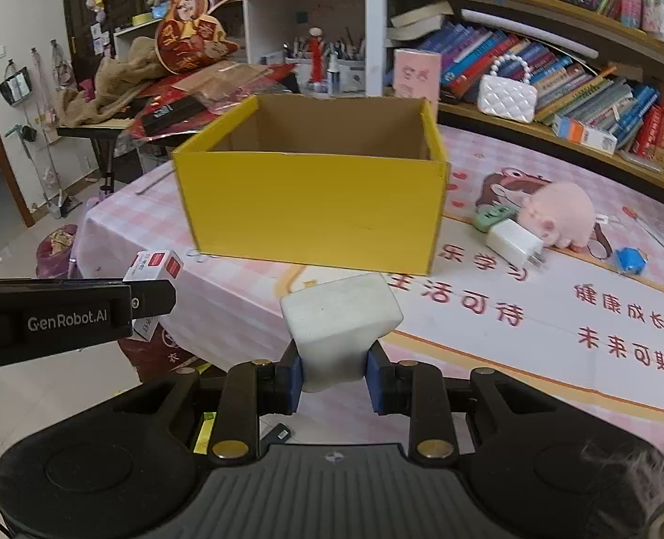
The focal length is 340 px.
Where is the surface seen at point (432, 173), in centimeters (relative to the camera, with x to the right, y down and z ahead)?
(8.1, -7.7, 26.5)

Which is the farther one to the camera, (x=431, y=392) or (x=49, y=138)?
(x=49, y=138)

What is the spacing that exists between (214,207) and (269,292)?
10.0cm

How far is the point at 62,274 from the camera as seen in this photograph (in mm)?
1143

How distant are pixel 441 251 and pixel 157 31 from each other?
1.12 m

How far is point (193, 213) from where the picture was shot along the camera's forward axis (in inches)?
13.16

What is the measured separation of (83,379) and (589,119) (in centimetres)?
180.4

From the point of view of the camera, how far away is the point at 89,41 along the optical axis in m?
1.52

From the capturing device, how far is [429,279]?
339mm

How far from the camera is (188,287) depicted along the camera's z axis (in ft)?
1.21

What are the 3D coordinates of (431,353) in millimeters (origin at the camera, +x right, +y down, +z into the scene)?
(81, 69, 274)

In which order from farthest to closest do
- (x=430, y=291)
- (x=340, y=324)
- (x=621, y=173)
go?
(x=621, y=173)
(x=430, y=291)
(x=340, y=324)

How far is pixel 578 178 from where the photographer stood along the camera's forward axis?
0.54 metres

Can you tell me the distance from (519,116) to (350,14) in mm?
650

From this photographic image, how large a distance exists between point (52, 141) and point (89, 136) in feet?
5.32

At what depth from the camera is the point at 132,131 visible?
2.338ft

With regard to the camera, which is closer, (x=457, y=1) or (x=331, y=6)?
(x=457, y=1)

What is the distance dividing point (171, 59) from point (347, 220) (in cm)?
98.8

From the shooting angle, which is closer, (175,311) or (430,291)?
(430,291)

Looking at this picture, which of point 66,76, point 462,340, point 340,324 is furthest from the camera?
point 66,76

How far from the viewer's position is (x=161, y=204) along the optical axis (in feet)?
1.51

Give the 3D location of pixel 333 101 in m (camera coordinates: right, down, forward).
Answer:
(0.003, -0.232, 0.443)

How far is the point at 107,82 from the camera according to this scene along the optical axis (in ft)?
2.78
